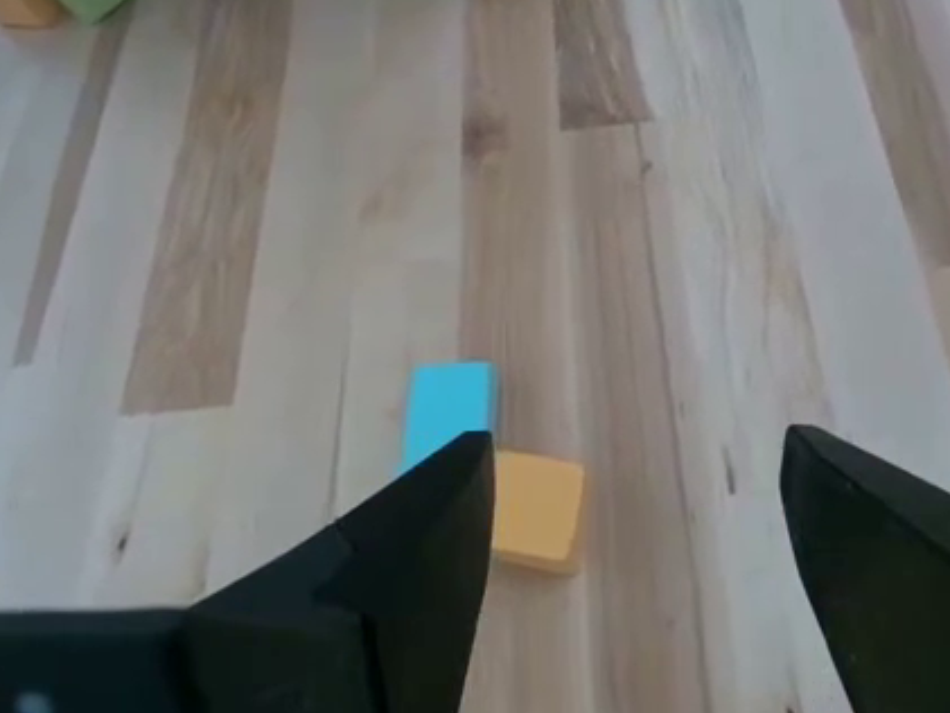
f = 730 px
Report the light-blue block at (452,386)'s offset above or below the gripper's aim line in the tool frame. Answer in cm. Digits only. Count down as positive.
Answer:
4.9
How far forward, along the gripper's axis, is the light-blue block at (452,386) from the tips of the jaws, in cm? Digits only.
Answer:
13.4
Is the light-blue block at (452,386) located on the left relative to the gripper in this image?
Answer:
yes
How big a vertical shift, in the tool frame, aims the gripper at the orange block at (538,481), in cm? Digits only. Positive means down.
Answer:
6.2
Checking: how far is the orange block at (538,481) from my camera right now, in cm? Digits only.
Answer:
21.9
